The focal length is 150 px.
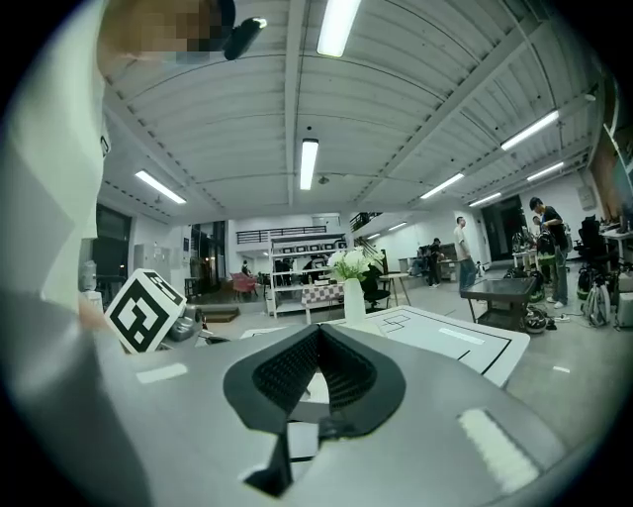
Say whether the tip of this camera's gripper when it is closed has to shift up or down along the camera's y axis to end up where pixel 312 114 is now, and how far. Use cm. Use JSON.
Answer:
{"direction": "up", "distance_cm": 168.0}

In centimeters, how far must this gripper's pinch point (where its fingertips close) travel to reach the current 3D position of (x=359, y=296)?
42.8

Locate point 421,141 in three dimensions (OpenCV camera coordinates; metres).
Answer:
(1.456, -1.563, 1.588)

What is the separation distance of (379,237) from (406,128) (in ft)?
13.50

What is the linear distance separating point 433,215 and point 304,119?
4393mm

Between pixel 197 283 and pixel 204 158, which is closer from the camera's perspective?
pixel 204 158

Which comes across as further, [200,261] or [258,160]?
[200,261]

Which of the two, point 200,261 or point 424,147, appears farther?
point 200,261

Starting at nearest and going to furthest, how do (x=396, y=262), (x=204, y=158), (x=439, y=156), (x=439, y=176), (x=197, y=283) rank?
1. (x=204, y=158)
2. (x=439, y=156)
3. (x=439, y=176)
4. (x=197, y=283)
5. (x=396, y=262)

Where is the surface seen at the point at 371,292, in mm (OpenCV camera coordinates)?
(951, 759, 2595)

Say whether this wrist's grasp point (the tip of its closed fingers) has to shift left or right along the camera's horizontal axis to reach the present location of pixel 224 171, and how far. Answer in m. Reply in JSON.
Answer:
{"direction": "left", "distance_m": 1.637}

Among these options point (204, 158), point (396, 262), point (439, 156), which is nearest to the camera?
point (204, 158)

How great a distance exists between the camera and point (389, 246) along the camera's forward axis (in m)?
5.17

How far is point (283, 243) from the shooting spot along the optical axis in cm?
346.6

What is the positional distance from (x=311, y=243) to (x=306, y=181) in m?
1.54

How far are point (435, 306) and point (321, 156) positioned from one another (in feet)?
10.92

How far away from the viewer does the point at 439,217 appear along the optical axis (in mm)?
3709

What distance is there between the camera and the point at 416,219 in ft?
13.97

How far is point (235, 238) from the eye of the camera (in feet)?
13.53

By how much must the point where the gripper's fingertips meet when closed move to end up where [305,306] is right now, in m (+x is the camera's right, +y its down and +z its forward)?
(-0.184, 0.691, 1.822)

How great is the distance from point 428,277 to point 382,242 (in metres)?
2.10

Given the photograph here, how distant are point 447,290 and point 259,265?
5236mm

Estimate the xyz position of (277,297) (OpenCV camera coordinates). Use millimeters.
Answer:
(-1025, 1137, 3491)

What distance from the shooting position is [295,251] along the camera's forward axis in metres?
3.45

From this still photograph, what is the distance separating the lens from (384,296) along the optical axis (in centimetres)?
229.9

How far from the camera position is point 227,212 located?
138.19 inches

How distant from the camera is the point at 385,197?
149.77 inches
